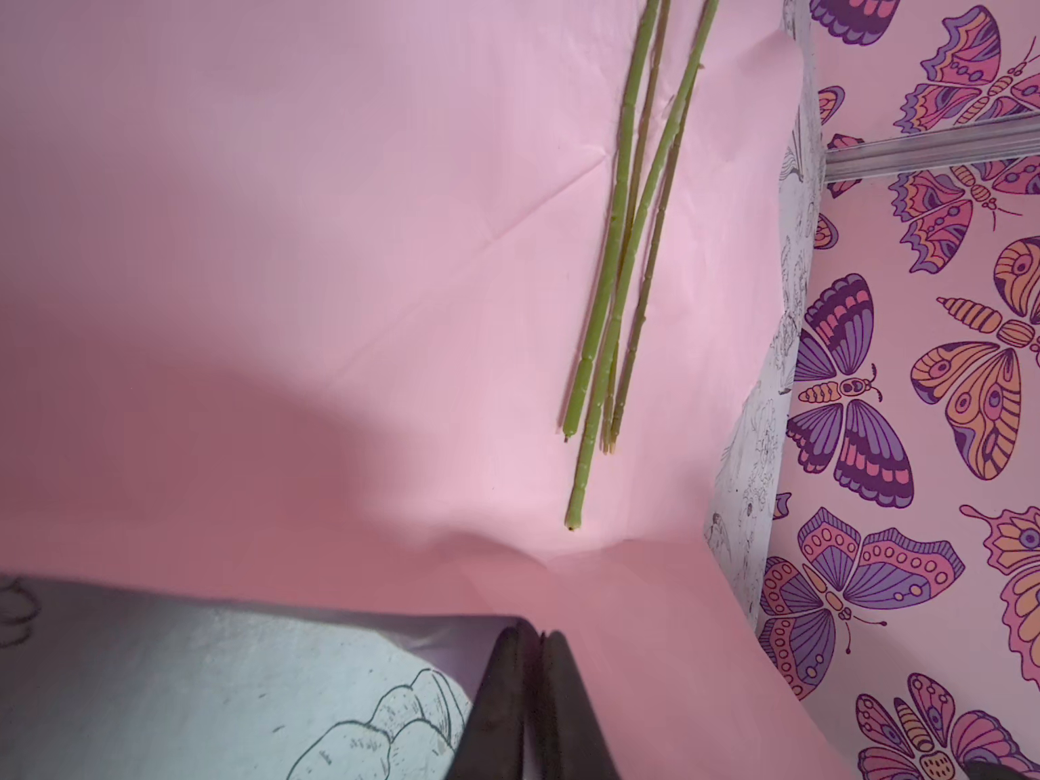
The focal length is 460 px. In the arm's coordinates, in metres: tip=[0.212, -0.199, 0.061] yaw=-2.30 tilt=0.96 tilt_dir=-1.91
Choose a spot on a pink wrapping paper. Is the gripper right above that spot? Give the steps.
Pink wrapping paper: pixel (257, 224)
Where the gripper would land: (374, 578)
Error right in the picture ≈ -0.024 m
Error up in the picture ≈ 0.083 m
Picture right, in the arm's axes = (cos(yaw), sin(yaw)) = (cos(-2.30), sin(-2.30)) = (-0.666, -0.746)
Picture up, in the arm's axes = (-sin(yaw), cos(yaw)) = (0.746, -0.666)
Move = error right × picture right + error up × picture up = -0.024 × (-0.666, -0.746) + 0.083 × (0.746, -0.666) = (0.078, -0.037) m
New position = tip + move = (0.212, -0.199) + (0.078, -0.037) = (0.290, -0.236) m
Distance to move = √(0.078² + (-0.037)²) = 0.086 m
Lined up (within 0.02 m)? 0.086 ≥ 0.02, so no
